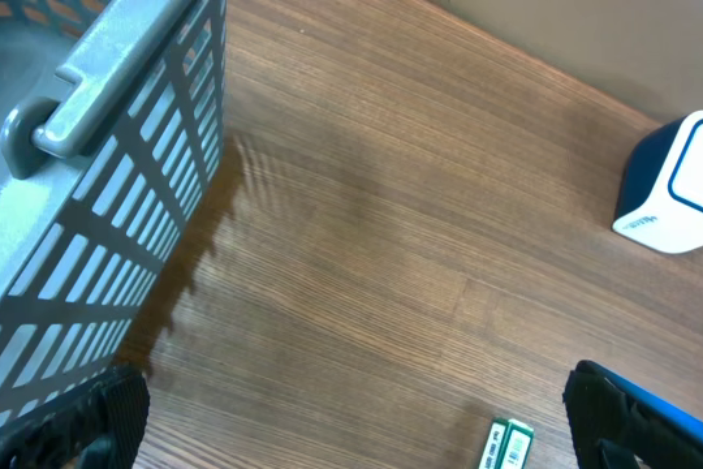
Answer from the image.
how much to move the arm left or right and up or down so it lines up with the grey slatted plastic basket at pixel (85, 210)
Report lengths in millimeters. Answer: Left: 94 mm, up: 16 mm
What distance along the pointing axis separates the jaws from the grey slatted plastic basket at pixel (85, 210) (millimeters)? Answer: 63 mm
